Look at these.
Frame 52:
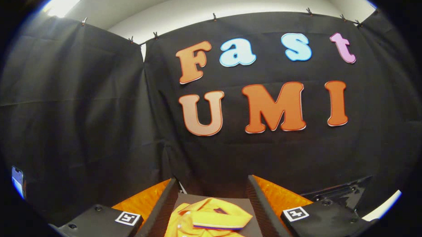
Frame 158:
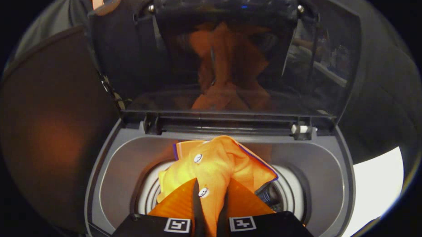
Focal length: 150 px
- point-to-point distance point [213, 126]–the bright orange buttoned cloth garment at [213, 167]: 11.6 cm
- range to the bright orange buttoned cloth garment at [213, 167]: 12.6 cm
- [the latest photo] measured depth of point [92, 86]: 17.8 cm
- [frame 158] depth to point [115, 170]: 17.7 cm
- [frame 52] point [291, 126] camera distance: 78.0 cm
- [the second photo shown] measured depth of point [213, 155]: 14.0 cm
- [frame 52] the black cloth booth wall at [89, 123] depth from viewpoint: 55.0 cm
